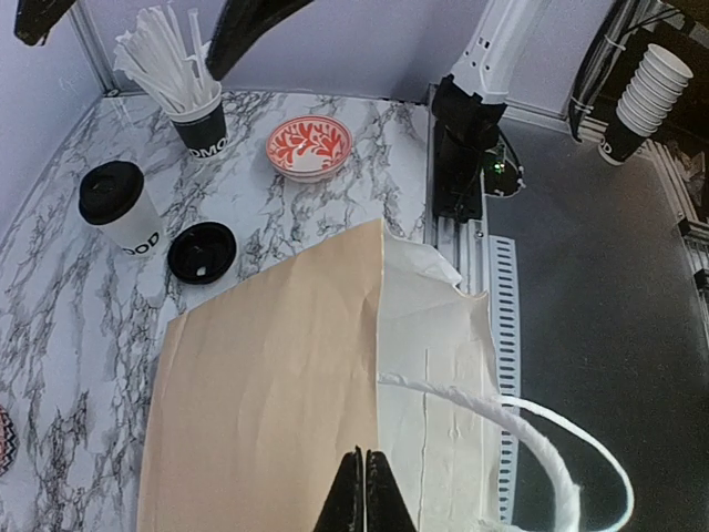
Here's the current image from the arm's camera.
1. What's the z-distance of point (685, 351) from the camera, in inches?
16.1
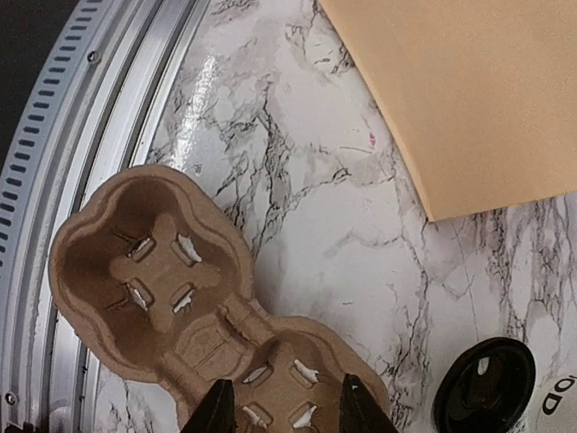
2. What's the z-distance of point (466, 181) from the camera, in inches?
7.4
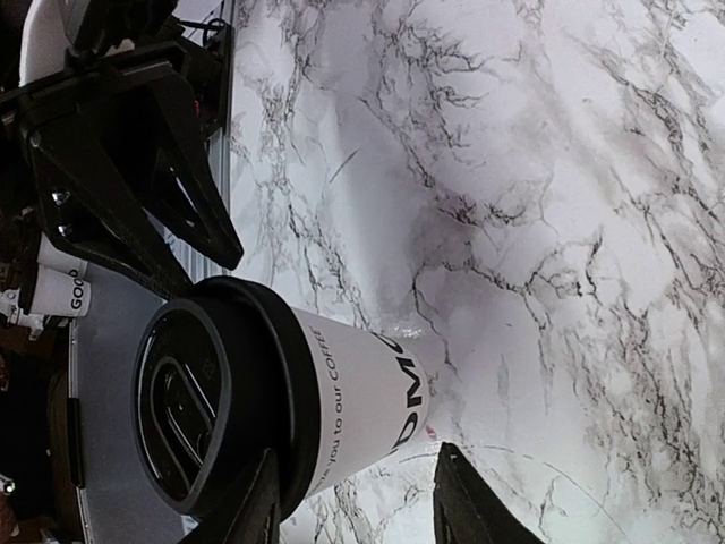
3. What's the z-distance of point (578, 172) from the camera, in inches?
6.5
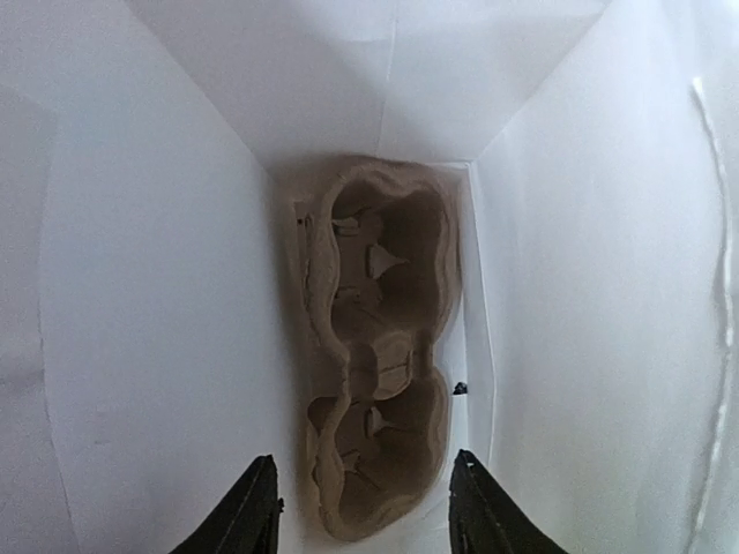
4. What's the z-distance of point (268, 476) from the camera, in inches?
3.4
